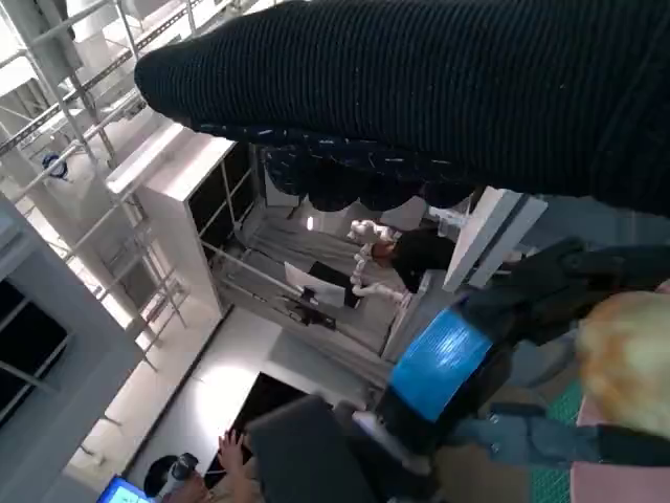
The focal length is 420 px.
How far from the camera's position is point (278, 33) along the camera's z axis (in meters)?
0.07

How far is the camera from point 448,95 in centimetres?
6.3

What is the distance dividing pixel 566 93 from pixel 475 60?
0.044 ft

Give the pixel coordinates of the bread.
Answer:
(627, 344)

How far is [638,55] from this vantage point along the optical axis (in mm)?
54

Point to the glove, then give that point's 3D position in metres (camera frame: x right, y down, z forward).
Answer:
(472, 94), at (0.020, -0.023, 0.062)

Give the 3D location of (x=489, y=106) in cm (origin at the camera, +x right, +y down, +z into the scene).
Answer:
(2.3, -2.1, 6.2)

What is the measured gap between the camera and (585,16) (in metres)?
0.06

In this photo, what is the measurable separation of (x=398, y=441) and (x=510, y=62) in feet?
0.59

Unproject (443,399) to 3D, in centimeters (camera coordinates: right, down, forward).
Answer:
(5.0, 6.8, 19.1)

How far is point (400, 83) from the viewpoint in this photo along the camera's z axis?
6.4 centimetres

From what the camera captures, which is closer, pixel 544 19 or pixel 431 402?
pixel 544 19

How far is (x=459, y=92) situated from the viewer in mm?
62

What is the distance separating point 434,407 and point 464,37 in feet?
0.55

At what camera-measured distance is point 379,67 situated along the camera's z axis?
64 mm

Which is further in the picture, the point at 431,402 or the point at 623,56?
the point at 431,402

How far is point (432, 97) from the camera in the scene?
6.4cm

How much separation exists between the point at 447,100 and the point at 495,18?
13 mm
